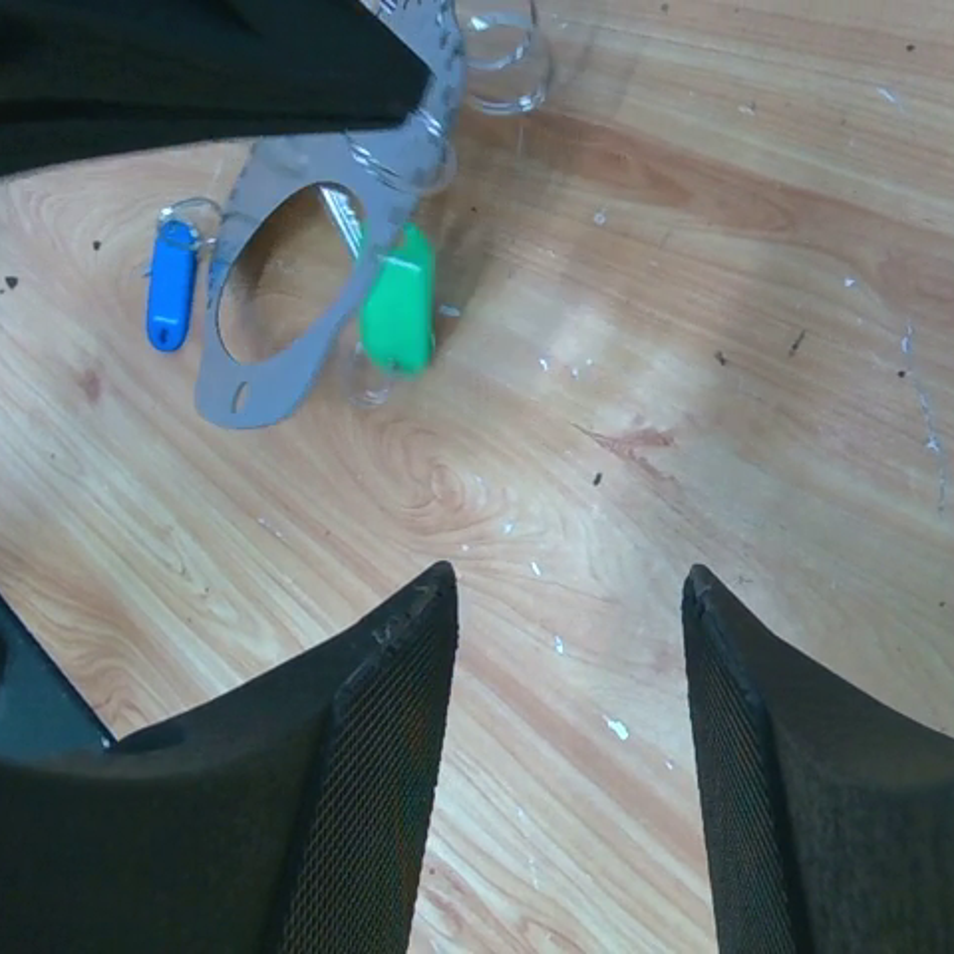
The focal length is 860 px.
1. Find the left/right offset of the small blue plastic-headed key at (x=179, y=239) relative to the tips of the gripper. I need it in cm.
Left by 14.1 centimetres.
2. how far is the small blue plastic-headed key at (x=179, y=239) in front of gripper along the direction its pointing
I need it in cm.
Around 17.0 centimetres.
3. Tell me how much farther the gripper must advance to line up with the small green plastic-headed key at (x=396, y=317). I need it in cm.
Around 10.2 centimetres.
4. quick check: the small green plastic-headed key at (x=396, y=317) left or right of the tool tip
Left.
